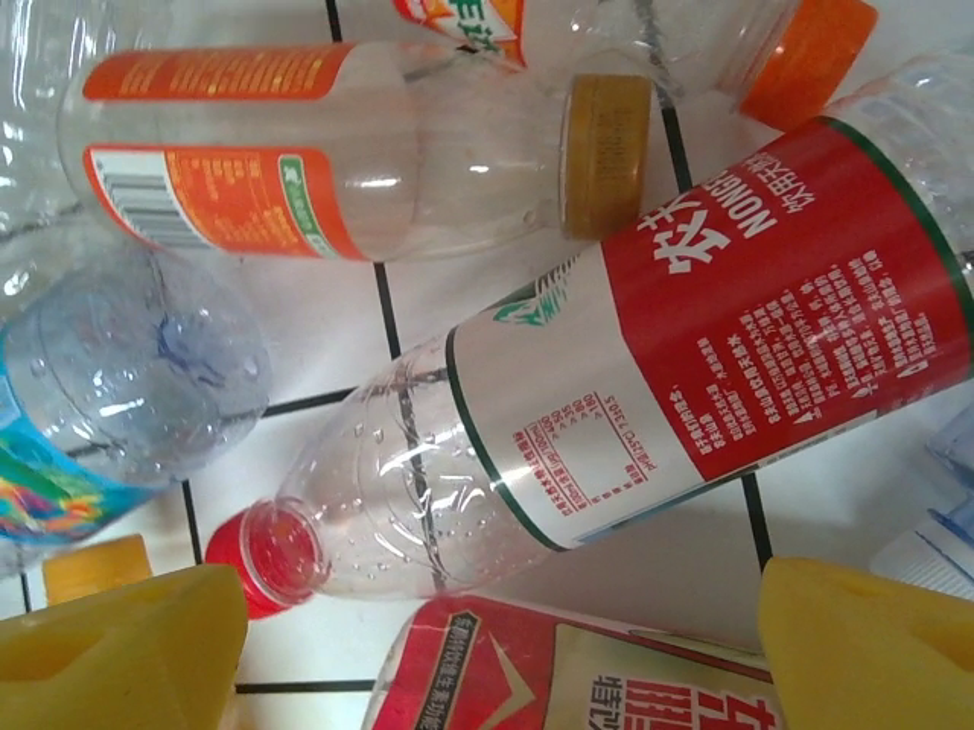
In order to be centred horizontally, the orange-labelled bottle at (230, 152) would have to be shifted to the right.
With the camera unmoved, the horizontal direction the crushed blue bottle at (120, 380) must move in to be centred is right.
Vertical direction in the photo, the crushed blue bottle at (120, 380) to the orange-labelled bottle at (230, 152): up.
